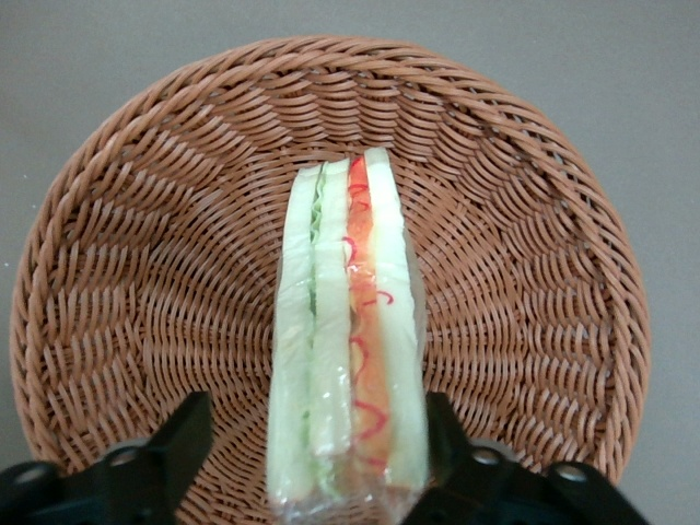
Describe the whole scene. A sandwich in clear plastic wrapping lies in a round brown wicker basket on a plain grey surface. Its layers of white bread show green and orange-red fillings. Two black gripper fingers reach in from the bottom of the view.
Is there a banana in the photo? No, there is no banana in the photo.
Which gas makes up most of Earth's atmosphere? Nitrogen makes up most of Earth's atmosphere.
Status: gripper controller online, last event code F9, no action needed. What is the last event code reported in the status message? F9
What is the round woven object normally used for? It is normally used for holding or carrying things such as food.
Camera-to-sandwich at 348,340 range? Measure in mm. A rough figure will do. About 136 mm from the camera.
